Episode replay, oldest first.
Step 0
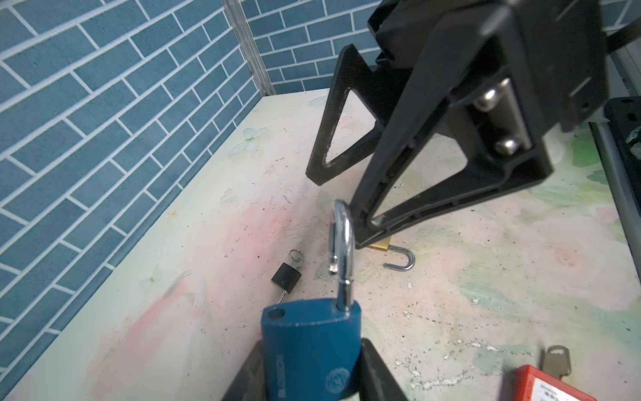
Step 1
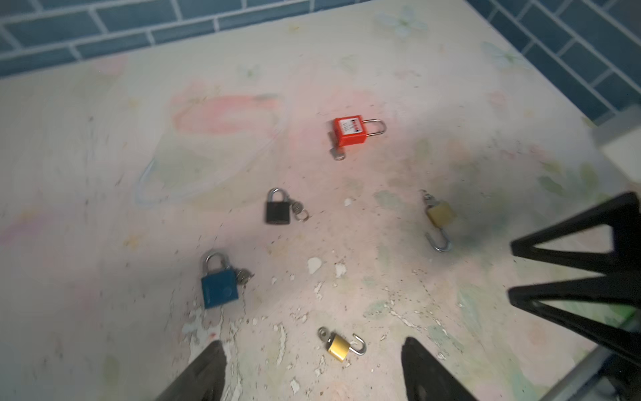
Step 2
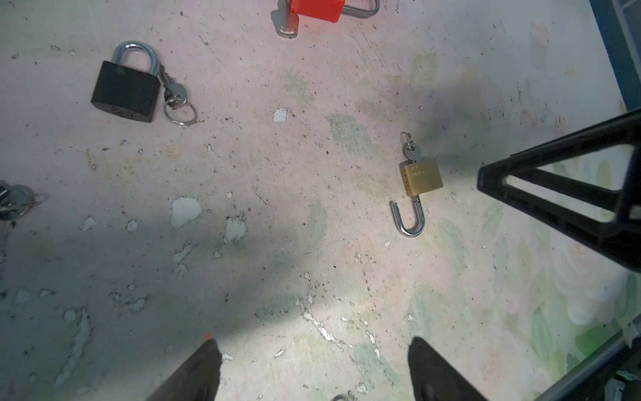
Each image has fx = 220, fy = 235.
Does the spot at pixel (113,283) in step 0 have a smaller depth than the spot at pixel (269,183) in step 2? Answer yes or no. no
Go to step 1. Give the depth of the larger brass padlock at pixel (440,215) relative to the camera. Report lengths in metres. 0.327 m
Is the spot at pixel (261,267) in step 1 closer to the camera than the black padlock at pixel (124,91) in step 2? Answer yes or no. no
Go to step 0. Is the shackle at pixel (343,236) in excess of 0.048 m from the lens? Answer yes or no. yes
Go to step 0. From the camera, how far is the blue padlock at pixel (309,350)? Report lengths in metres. 0.077 m
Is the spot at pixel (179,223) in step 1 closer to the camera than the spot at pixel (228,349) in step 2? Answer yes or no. no
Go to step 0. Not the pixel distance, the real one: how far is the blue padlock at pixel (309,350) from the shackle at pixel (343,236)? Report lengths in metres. 0.039 m
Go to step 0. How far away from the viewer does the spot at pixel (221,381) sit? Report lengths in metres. 0.262 m
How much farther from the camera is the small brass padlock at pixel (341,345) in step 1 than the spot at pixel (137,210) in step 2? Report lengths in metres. 0.107 m
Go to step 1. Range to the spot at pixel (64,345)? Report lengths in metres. 0.241 m
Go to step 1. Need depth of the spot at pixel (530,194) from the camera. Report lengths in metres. 0.367 m
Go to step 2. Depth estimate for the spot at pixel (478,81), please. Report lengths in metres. 0.257 m
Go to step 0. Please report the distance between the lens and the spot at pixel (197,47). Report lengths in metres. 0.556 m
